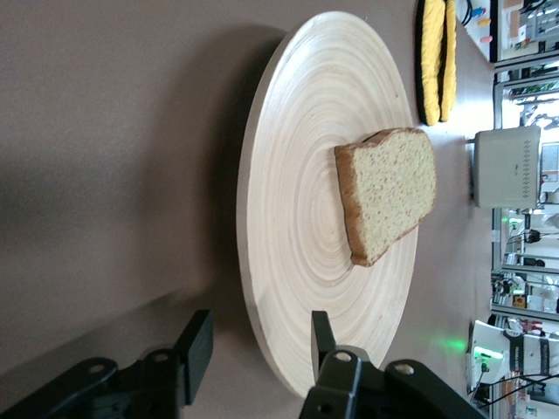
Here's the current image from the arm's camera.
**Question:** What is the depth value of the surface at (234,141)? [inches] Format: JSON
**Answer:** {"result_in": 8.7}

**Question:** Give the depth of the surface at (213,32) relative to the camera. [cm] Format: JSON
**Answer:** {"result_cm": 20.5}

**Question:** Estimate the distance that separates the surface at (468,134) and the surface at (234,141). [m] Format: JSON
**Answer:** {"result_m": 1.015}

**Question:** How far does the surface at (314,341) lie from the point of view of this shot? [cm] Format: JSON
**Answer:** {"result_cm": 14.8}

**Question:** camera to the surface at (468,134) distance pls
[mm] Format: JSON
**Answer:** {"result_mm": 1020}

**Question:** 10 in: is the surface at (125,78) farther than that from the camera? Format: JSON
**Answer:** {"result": false}

